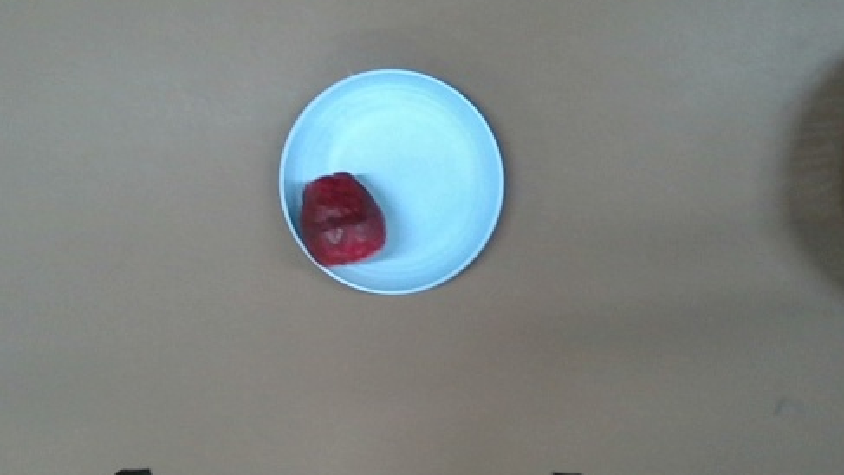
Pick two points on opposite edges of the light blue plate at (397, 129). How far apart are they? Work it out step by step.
Physical size ≈ 20.0 cm
Edge pixels: (391, 70), (391, 293)
Size in pixels = 293 - 70 = 223 px
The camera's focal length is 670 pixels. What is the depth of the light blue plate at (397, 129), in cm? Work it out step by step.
Depth = focal length * physical size / size in pixels = 670 * 20.0 / 223 = 60.1 cm
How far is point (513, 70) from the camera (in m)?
0.60
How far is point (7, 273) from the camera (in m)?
0.66
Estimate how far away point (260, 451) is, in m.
0.67
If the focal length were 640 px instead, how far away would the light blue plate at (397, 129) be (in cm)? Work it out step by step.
Depth = focal length * physical size / size in pixels = 640 * 20.0 / 223 = 57.4 cm
